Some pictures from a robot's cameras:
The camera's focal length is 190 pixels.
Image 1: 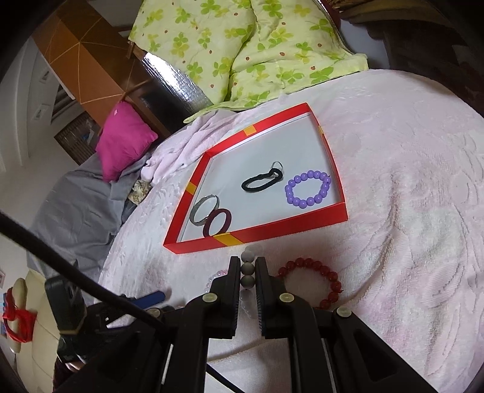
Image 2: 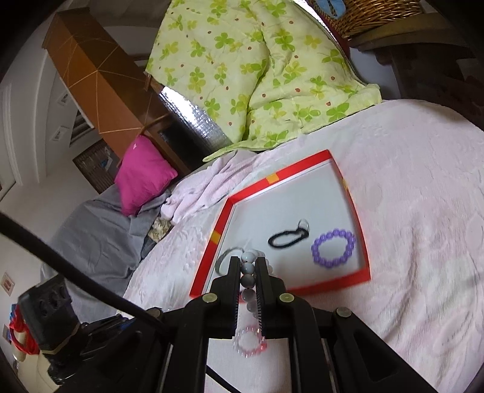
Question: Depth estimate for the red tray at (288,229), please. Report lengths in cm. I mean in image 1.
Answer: 19.0 centimeters

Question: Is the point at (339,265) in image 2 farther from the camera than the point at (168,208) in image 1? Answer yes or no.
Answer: no

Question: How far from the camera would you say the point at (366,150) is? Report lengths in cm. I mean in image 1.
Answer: 20.4 centimeters

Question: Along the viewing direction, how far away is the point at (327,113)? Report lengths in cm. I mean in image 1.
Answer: 30.6 centimeters

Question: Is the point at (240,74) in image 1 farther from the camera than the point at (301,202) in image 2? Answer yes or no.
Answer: yes

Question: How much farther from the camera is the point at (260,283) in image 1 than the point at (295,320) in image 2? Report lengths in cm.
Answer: 2.6 centimeters

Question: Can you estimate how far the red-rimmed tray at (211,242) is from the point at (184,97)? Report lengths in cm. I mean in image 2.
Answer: 96.1 centimeters

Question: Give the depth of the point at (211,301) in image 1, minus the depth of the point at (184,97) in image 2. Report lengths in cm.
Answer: -82.9 centimeters

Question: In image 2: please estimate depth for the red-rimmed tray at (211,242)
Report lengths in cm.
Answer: 36.7 centimeters

